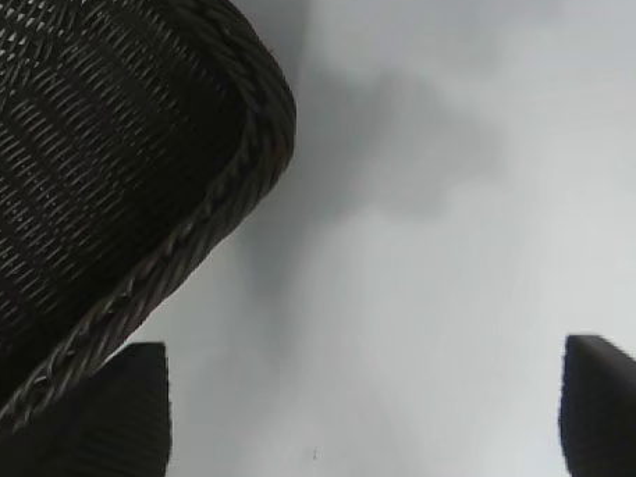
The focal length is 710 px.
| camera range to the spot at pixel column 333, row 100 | 13.2 inches |
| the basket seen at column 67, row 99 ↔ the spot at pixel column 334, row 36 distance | 5.3 inches |
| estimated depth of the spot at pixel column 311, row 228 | 13.3 inches |
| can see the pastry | false |
